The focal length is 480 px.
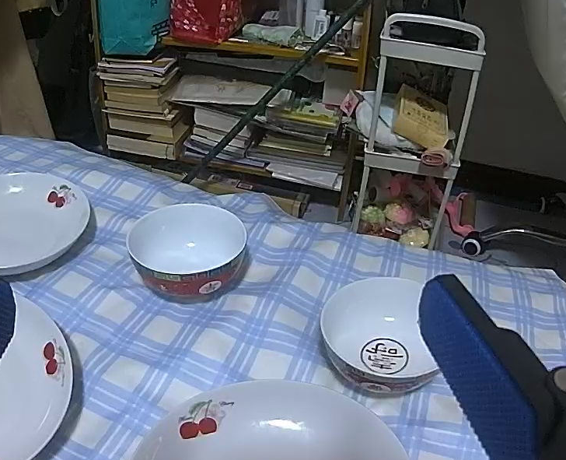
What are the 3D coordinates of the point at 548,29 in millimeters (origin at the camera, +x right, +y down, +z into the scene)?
(432, -288, 627)

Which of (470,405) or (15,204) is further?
(15,204)

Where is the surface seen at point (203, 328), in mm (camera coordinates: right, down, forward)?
(-67, 86, 408)

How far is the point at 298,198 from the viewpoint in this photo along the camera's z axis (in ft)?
4.09

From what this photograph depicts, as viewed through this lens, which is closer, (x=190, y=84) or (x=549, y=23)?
(x=549, y=23)

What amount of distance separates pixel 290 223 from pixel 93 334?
0.25 metres

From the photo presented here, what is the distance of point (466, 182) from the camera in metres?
1.38

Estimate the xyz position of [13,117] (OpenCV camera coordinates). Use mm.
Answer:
(-737, -288, 1142)

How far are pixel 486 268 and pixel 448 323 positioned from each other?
0.46 meters

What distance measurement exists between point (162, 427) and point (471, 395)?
0.28m

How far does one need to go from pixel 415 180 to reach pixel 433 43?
1.658ft

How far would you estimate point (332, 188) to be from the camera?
3.886ft

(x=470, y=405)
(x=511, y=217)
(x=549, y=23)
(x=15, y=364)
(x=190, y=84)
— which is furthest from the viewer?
(x=511, y=217)

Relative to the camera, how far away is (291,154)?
47.42 inches

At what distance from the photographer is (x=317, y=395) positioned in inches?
13.55

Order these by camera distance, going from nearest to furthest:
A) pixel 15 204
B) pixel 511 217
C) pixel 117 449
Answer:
pixel 117 449, pixel 15 204, pixel 511 217

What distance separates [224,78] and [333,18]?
0.31 m

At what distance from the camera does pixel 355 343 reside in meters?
0.40

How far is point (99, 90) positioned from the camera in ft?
3.85

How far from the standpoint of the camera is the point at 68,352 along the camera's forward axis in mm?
348

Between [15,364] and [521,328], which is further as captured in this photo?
[521,328]

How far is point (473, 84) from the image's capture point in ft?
2.64

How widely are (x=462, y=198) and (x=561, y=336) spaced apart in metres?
0.95
